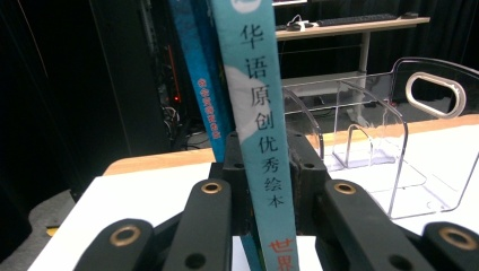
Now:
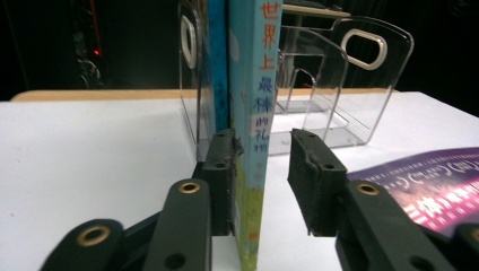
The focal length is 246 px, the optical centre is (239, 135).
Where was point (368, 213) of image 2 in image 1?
on the gripper
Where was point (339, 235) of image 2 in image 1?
on the gripper
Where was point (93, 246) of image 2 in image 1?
on the gripper
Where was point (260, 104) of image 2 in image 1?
moved
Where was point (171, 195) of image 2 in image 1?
on the gripper
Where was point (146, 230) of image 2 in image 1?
on the gripper
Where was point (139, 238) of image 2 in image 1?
on the gripper
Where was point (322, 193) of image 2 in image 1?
on the gripper
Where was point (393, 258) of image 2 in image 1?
on the gripper
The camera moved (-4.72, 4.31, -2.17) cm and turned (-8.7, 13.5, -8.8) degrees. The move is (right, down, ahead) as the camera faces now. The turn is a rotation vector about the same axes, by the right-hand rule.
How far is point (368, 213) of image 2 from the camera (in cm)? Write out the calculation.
Match in image 1: it moves with the camera, so can't triangulate
Depth ~ 6.3 cm
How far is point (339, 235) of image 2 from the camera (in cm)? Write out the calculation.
Match in image 1: it moves with the camera, so can't triangulate
Depth ~ 8.0 cm
